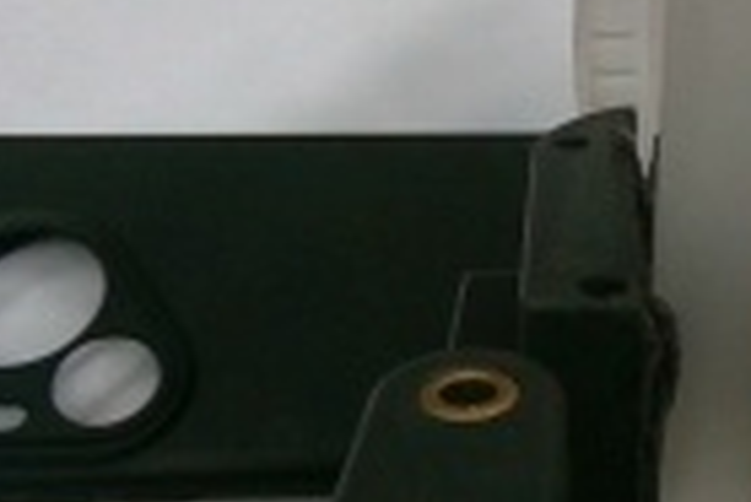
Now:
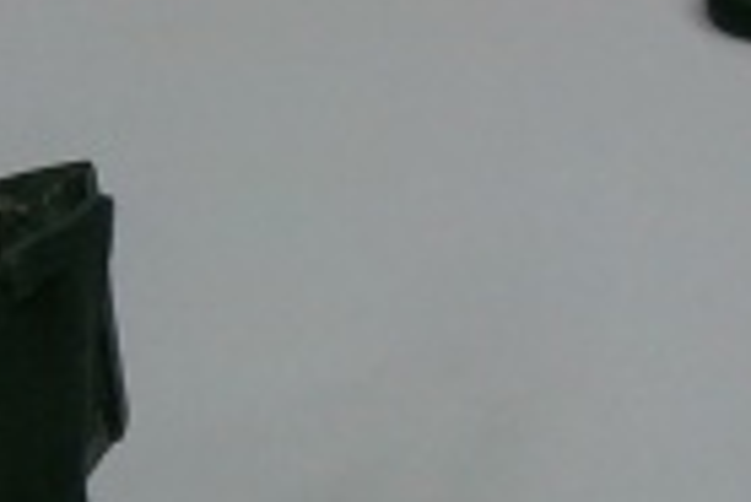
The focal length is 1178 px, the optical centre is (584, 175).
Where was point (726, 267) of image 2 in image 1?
out of view
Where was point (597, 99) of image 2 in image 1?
out of view
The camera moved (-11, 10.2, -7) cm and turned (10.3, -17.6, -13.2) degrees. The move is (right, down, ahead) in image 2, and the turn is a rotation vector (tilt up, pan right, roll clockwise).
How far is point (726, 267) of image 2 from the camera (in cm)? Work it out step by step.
Match in image 1: out of view, so can't triangulate
Depth by eye ~ 22.2 cm
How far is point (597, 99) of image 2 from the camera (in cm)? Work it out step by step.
Match in image 1: out of view, so can't triangulate
Depth by eye ~ 26.1 cm
